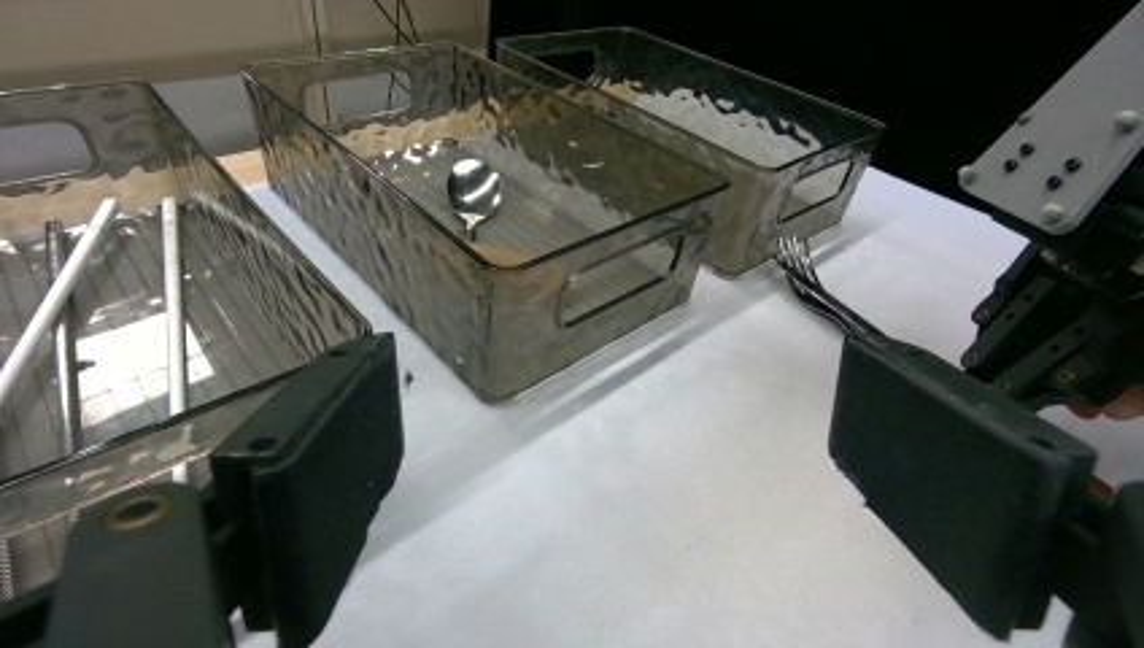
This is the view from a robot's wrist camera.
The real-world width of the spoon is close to 1.2in.
